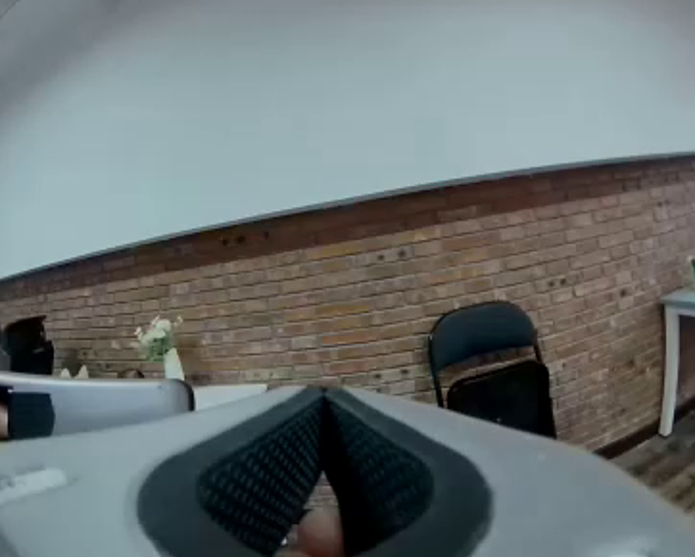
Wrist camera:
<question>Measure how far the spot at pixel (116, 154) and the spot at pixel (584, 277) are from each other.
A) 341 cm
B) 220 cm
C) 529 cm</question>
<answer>B</answer>
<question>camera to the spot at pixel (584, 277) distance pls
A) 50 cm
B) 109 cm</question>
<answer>B</answer>
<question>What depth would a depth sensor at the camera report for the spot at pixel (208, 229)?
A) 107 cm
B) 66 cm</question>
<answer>A</answer>
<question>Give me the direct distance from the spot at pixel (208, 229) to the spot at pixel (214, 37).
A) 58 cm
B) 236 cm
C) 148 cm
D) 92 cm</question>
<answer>D</answer>
